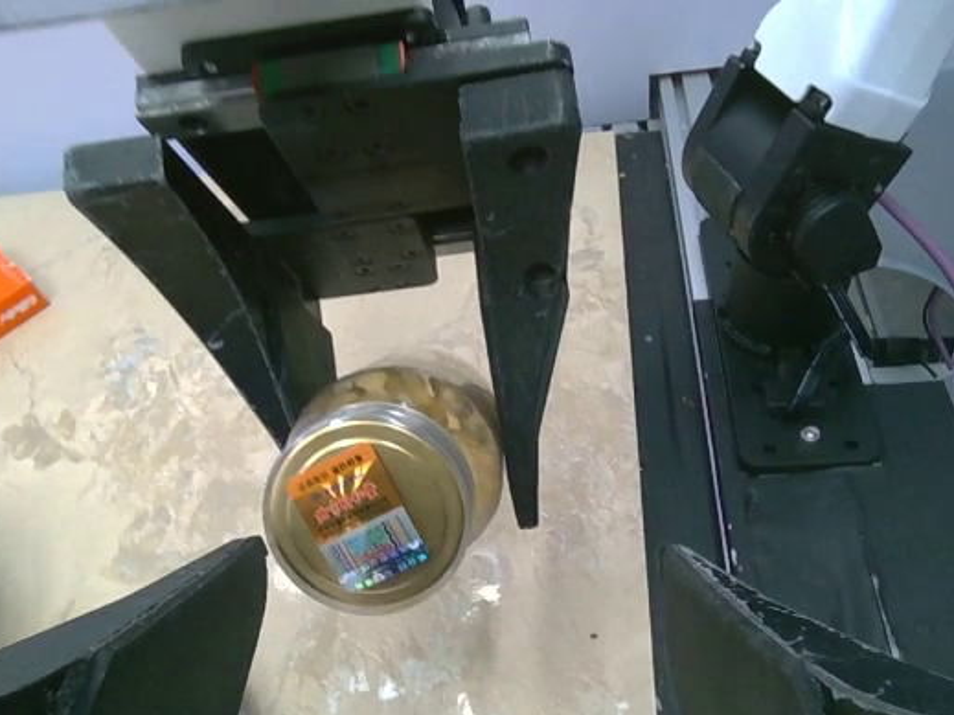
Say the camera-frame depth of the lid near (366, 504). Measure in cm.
The lid near (366, 504) has a depth from the camera of 13.3 cm.
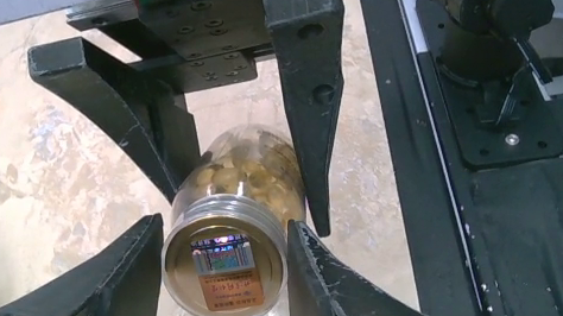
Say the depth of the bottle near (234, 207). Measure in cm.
The bottle near (234, 207) has a depth from the camera of 14.4 cm.
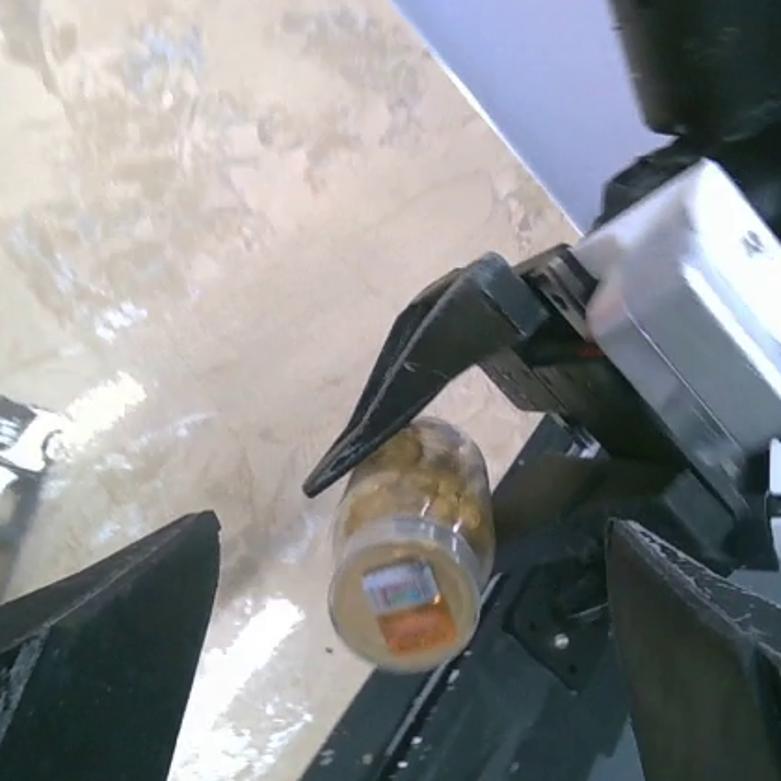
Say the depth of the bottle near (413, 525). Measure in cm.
The bottle near (413, 525) has a depth from the camera of 19.7 cm.
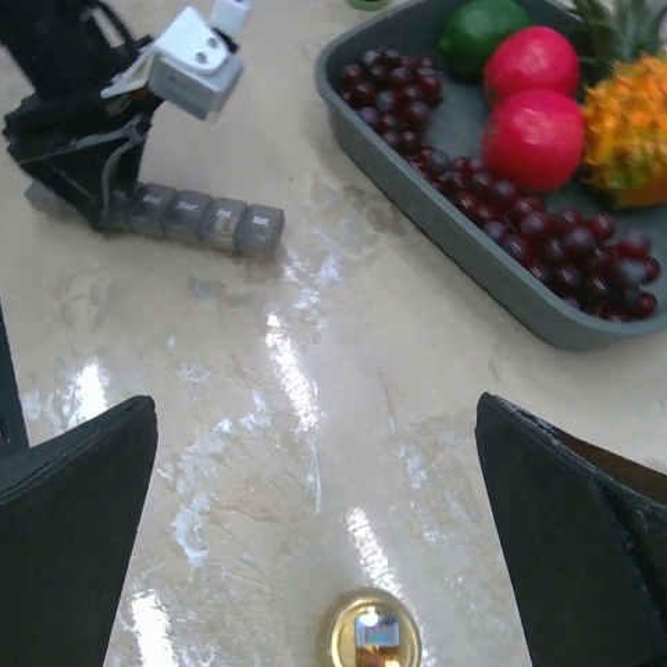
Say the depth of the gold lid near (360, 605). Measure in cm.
The gold lid near (360, 605) has a depth from the camera of 23.2 cm.
